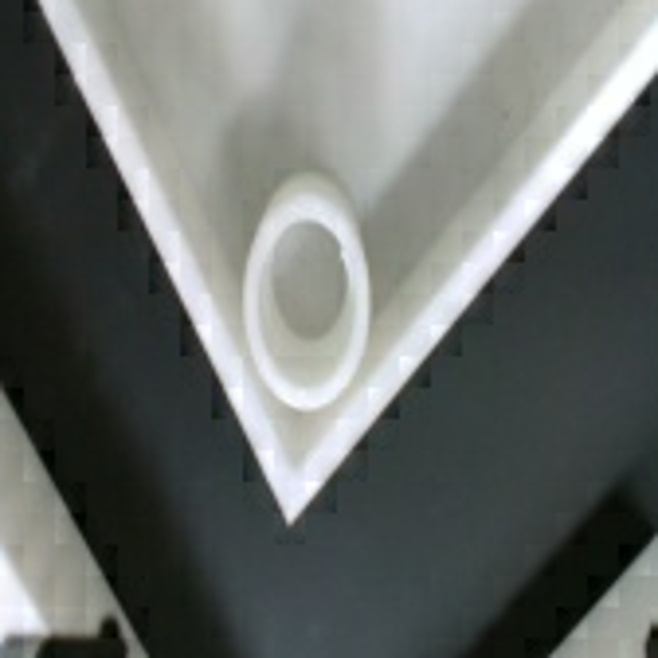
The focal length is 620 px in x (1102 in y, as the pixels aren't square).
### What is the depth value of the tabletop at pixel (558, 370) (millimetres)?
198 millimetres

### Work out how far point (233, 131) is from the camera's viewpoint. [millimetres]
186 millimetres

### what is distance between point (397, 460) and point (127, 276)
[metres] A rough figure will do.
0.09 metres

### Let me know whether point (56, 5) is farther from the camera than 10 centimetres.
yes

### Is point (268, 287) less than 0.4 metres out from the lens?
yes

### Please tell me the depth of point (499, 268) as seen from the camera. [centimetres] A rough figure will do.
19 centimetres

